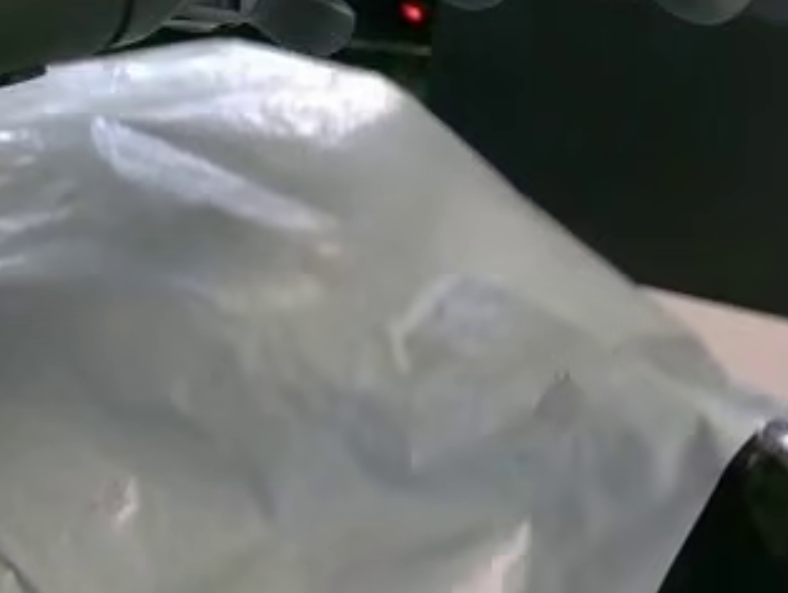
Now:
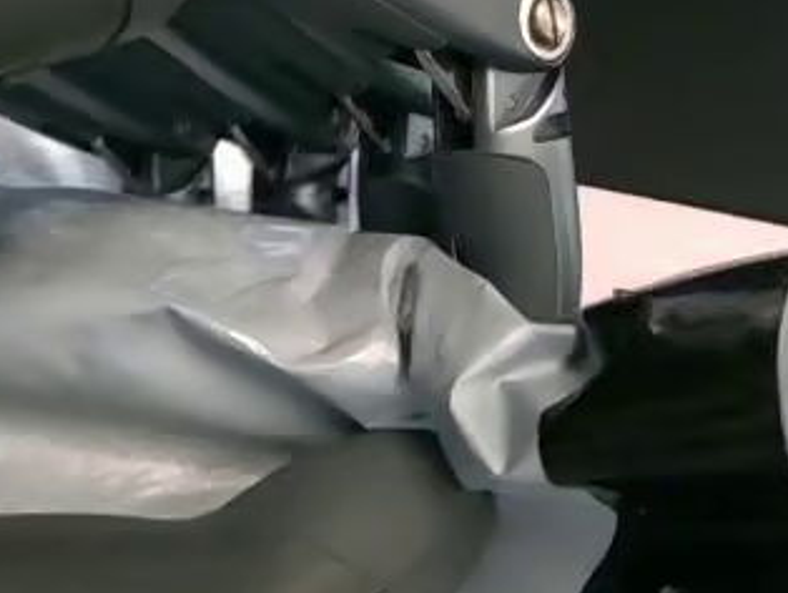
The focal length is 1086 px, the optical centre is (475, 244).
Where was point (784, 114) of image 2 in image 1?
[714, 208]
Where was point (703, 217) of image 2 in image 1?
[647, 291]
